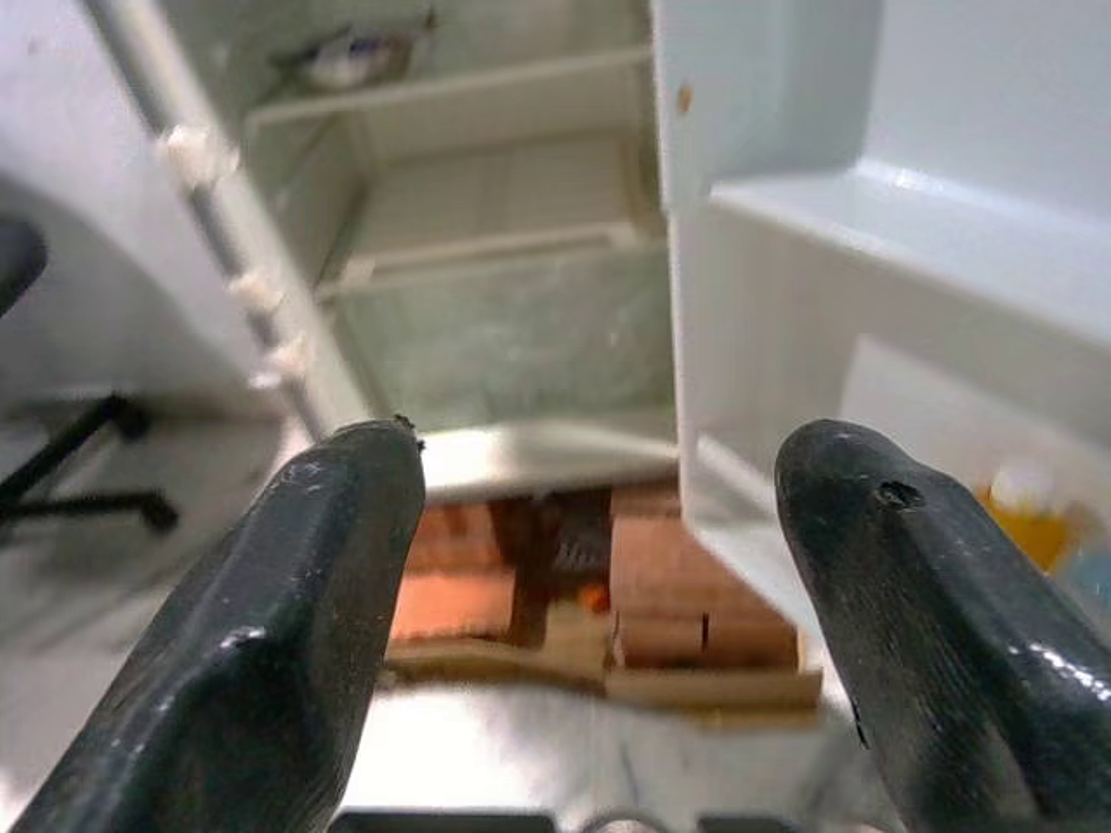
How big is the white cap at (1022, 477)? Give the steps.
Physical size ≈ 3.0 cm
Opposite edges: (1020, 511), (1024, 459)
Apparent size = √((1024 − 1020)² + (511 − 459)²) = 52 px
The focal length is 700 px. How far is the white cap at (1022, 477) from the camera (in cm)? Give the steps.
Depth = focal length × physical size ÷ apparent size = 700 × 3.0 ÷ 52 = 40.4 cm
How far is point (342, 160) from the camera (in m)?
0.84
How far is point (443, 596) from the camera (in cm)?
90.9
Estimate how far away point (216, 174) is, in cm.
58.4
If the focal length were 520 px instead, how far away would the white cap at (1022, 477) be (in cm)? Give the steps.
Depth = focal length × physical size ÷ apparent size = 520 × 3.0 ÷ 52 = 30.0 cm
